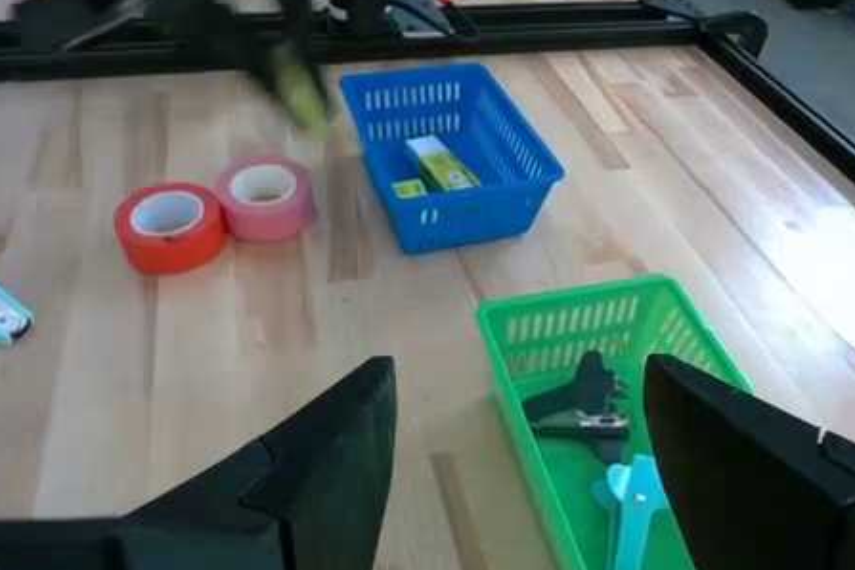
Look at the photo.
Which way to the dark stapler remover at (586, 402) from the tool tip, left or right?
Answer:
right
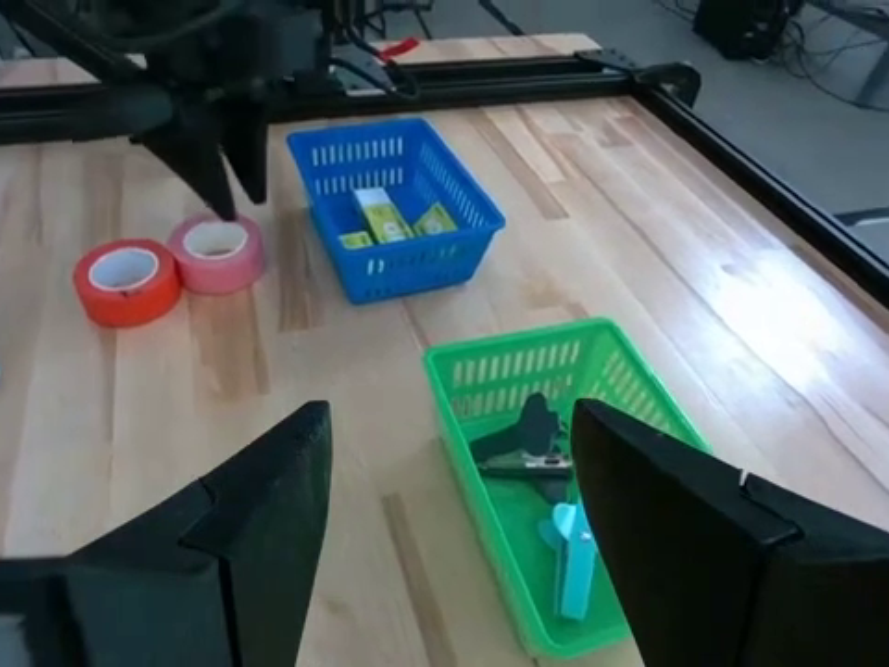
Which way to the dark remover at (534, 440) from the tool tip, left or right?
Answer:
right
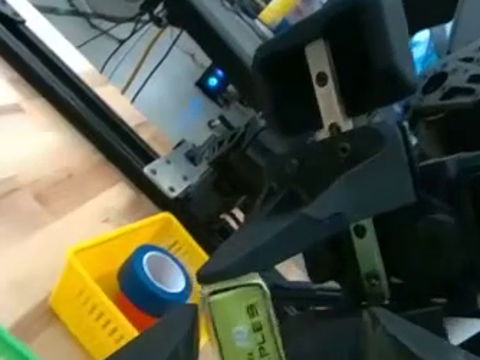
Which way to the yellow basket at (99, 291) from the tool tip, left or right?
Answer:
left
